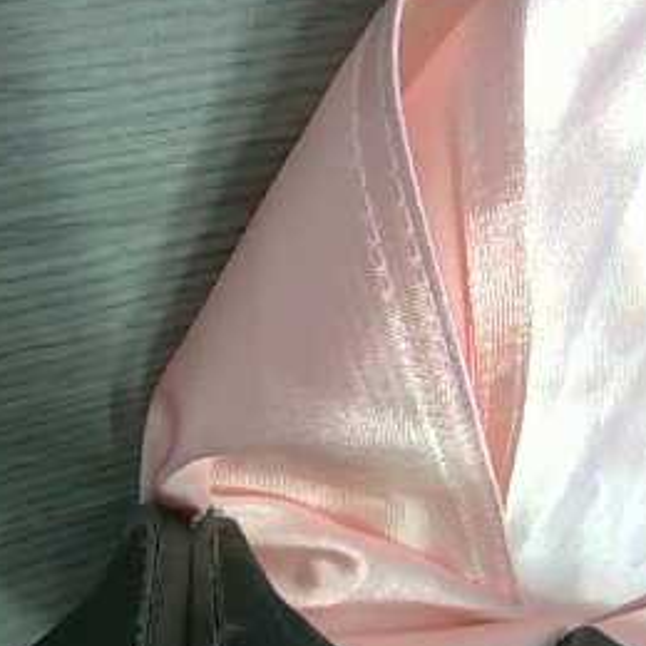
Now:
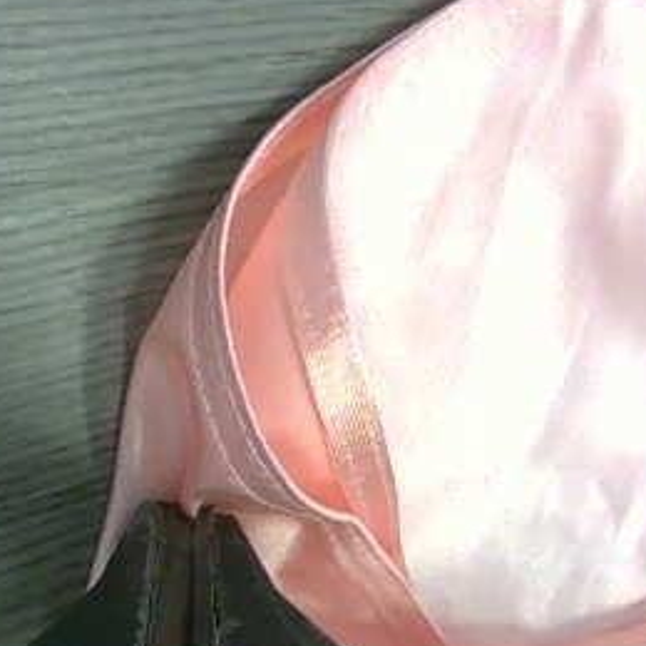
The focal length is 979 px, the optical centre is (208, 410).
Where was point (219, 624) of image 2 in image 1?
on the gripper
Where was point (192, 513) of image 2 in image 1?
on the gripper
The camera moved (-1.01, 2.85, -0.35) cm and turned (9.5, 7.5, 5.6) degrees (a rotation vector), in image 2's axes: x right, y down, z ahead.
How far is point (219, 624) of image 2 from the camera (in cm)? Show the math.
Same point in image 1: it moves with the camera, so can't triangulate
Estimated depth: about 9.5 cm
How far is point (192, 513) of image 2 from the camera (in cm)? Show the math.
Same point in image 1: it moves with the camera, so can't triangulate
Estimated depth: about 14.0 cm
